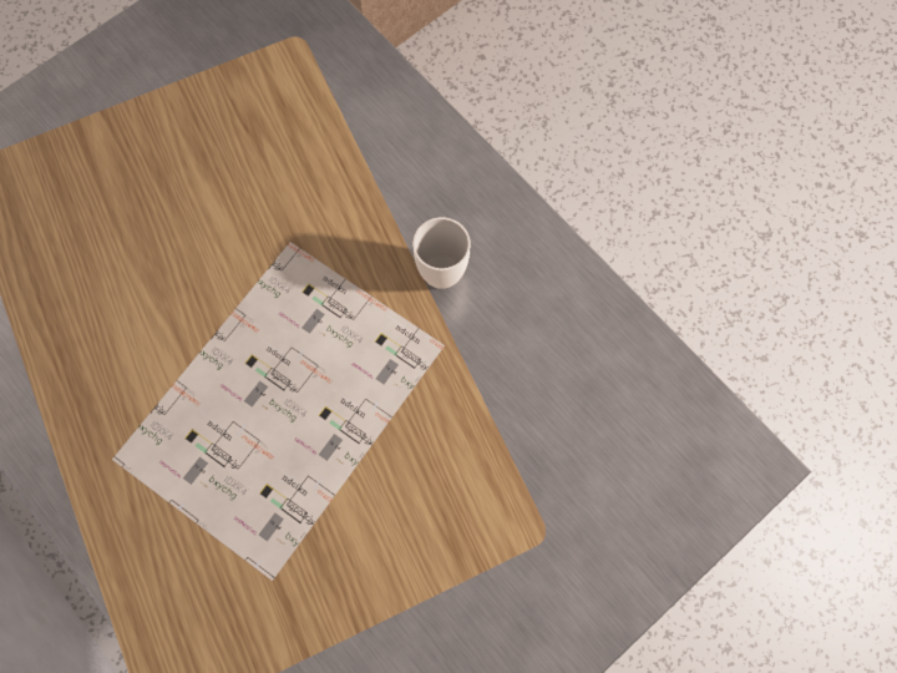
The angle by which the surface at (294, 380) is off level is 0°.
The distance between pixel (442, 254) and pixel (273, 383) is 23 centimetres.
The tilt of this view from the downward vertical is 18°.
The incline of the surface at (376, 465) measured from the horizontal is 0°.
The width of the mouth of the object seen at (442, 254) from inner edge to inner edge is 5 centimetres.
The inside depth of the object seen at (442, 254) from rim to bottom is 7 centimetres.
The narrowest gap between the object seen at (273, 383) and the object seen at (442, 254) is 5 centimetres.
